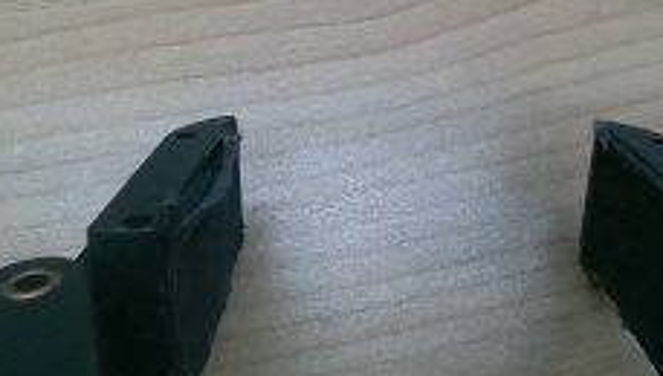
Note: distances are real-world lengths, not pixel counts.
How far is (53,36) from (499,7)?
0.094 m

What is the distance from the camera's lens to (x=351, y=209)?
0.112 m

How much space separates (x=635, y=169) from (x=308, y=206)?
0.055m

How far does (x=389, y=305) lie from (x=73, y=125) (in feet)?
0.223

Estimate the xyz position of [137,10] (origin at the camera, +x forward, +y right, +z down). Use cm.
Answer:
(13.2, -4.1, -3.8)

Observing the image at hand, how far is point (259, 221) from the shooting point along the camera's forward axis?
0.111 m

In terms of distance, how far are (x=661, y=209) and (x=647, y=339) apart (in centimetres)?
1.7

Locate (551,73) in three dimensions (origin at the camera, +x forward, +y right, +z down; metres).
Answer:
(0.123, 0.044, -0.023)

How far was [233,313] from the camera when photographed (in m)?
0.105

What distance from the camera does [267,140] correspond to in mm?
118

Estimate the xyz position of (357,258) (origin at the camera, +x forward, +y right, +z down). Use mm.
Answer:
(108, 4, 12)

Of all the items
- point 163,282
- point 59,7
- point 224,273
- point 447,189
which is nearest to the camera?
point 163,282

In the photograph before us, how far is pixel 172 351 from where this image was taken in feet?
0.235

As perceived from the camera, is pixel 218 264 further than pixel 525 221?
No

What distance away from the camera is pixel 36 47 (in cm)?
12.9

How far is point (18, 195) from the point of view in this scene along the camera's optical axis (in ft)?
0.376

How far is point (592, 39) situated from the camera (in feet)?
0.413

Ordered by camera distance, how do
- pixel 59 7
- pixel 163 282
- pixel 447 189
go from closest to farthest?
1. pixel 163 282
2. pixel 447 189
3. pixel 59 7

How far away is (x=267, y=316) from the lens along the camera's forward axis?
0.104m

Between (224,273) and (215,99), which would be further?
(215,99)

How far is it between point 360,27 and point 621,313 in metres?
0.073

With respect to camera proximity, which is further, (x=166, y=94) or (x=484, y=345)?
(x=166, y=94)

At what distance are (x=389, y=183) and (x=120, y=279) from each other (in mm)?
56
